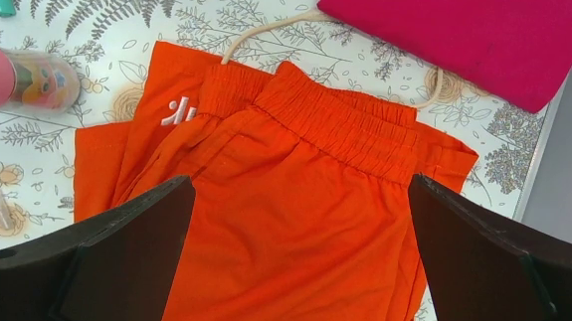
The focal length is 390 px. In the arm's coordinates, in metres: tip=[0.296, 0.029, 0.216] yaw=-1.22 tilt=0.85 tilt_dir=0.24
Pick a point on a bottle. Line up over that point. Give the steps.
Bottle: at (37, 80)
Going straight down, the gripper lands at: (276, 151)
Offset right in the image ≈ -0.162 m
Offset up in the image ≈ 0.052 m
Image right, in the arm's axes = (cos(yaw), sin(yaw)) = (cos(-1.22), sin(-1.22)) = (0.344, -0.939)
Image up, in the arm's axes = (-sin(yaw), cos(yaw)) = (0.939, 0.344)
Move = offset right × image right + offset up × image up = -0.162 × (0.344, -0.939) + 0.052 × (0.939, 0.344) = (-0.007, 0.170) m
Goal = tip + move = (0.296, 0.029) + (-0.007, 0.170) = (0.289, 0.199) m
Distance to move = √((-0.007)² + 0.170²) = 0.170 m
Lined up before the move (within 0.02 m)? 0.170 ≥ 0.02, so no
